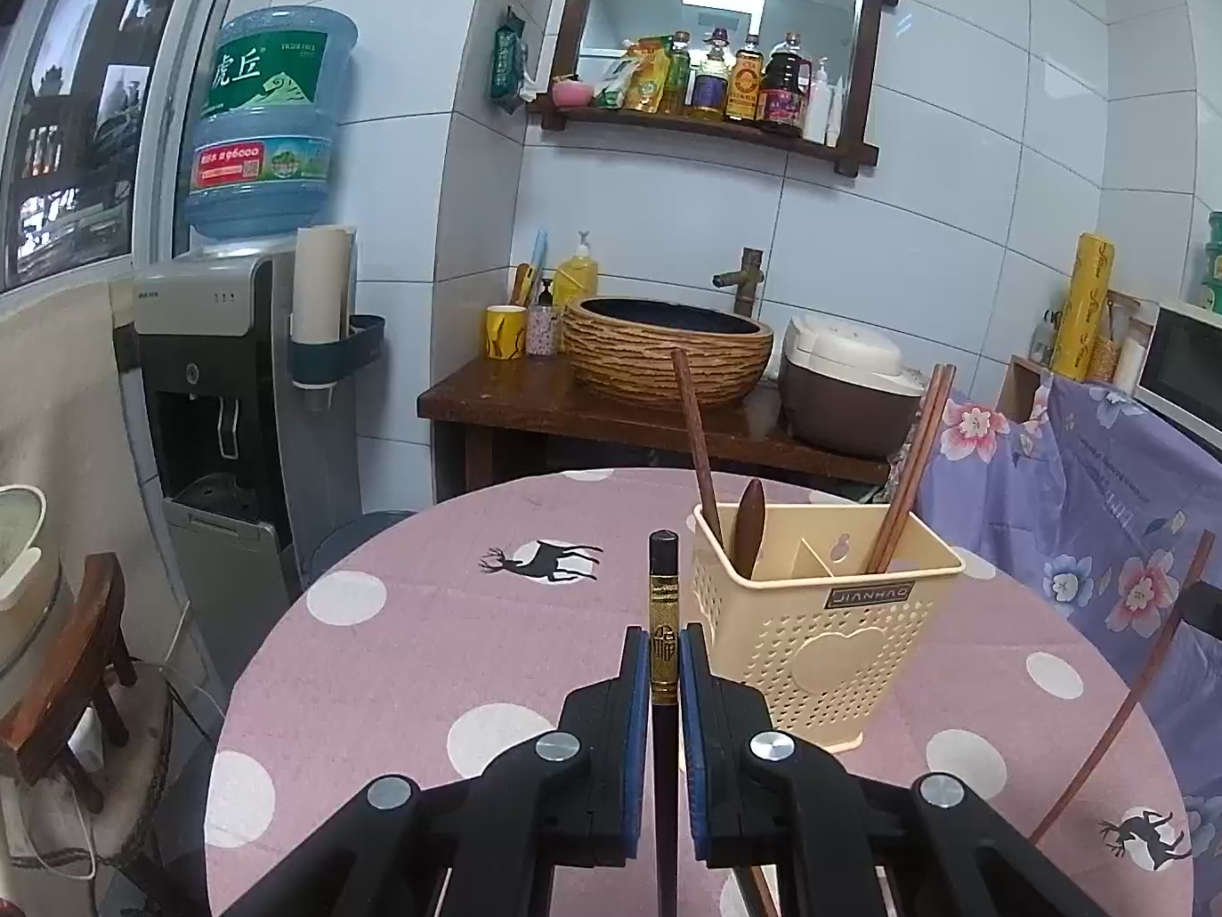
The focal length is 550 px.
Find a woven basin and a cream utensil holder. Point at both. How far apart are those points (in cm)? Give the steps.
Woven basin: at (620, 344), depth ≈ 82.1 cm
Cream utensil holder: at (819, 634), depth ≈ 25.4 cm
Gap across the image ≈ 33.9 cm
Depth gap = 82.1 − 25.4 = 56.7 cm
Distance = √(gap across the image² + depth gap²) = √(33.9² + 56.7²) = 66.1 cm
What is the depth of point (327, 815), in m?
0.223
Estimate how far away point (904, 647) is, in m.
0.284
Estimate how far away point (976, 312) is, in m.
1.144
